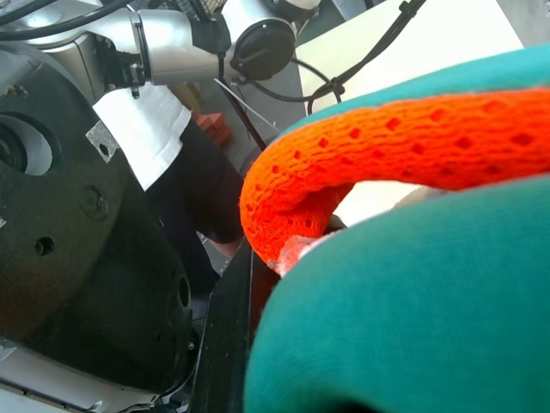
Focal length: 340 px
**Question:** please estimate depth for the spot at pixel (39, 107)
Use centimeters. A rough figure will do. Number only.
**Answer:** 20

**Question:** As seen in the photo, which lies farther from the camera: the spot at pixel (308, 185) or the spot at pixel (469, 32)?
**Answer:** spot at pixel (469, 32)

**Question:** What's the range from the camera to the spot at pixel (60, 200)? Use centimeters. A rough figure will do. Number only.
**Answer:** 18

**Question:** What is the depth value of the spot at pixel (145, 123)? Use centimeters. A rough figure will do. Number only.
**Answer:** 52

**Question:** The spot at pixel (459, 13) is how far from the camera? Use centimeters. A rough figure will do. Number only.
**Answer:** 61

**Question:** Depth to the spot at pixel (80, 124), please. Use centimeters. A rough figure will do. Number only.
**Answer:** 22

